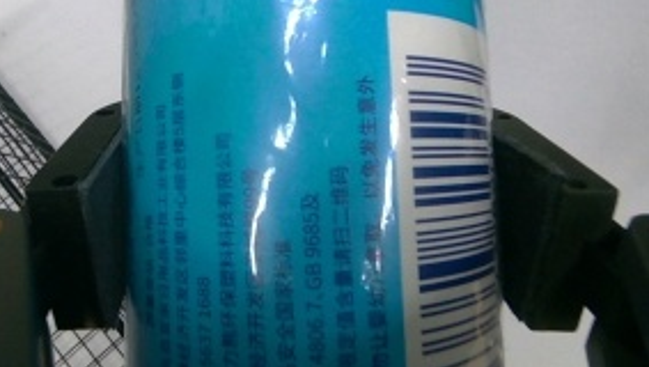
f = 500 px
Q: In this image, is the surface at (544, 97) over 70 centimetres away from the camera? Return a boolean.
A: False
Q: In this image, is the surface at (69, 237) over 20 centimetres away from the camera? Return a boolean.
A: False
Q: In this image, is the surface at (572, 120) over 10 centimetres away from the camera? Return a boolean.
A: True
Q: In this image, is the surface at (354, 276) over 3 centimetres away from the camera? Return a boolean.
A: True
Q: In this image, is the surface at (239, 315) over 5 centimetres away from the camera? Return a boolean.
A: True
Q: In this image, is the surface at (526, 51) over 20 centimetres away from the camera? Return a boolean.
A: True
